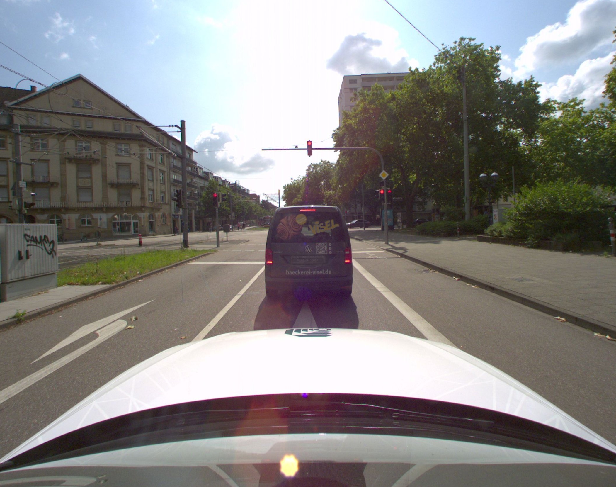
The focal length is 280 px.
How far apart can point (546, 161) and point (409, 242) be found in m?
43.3

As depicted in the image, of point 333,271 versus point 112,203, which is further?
point 112,203

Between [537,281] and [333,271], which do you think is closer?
[333,271]

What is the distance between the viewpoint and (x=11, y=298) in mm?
5408

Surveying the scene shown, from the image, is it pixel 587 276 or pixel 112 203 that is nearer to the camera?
pixel 587 276

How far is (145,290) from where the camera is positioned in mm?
6446

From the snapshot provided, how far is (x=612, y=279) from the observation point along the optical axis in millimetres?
5903

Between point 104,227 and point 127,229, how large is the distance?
4.63 m

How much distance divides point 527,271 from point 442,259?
2.67m

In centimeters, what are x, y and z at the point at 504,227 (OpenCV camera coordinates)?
(882, -77, 1289)

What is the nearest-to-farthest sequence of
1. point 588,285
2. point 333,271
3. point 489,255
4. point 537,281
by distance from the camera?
point 333,271
point 588,285
point 537,281
point 489,255

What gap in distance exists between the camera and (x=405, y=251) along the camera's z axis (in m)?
12.2

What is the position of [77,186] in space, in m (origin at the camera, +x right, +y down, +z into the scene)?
(-34.10, -8.32, 40.95)

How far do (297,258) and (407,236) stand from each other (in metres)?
17.5

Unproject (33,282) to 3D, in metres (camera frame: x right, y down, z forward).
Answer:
(-5.64, 0.76, 5.83)

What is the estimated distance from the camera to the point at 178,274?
8.33 metres

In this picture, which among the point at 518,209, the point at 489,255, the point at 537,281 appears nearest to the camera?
the point at 537,281

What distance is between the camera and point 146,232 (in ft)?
149

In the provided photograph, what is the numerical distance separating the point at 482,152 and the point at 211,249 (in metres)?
28.9

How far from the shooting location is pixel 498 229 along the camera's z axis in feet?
44.1

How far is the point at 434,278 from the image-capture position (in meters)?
7.41

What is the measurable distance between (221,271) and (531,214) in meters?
11.8

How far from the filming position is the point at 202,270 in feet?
29.4
